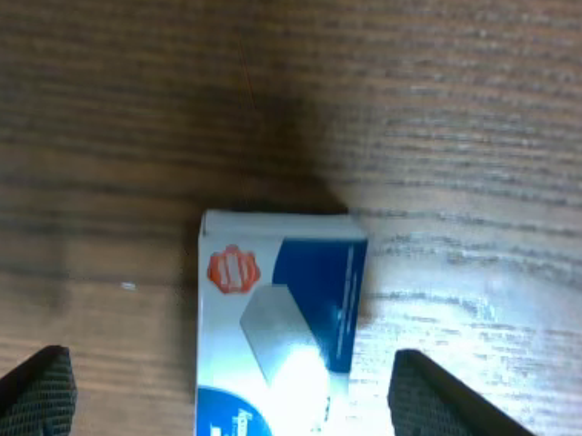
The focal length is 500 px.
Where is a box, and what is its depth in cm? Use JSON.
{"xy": [280, 267], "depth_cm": 8.7}
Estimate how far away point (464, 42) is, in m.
0.09
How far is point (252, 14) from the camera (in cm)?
9.3
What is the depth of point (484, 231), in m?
0.10
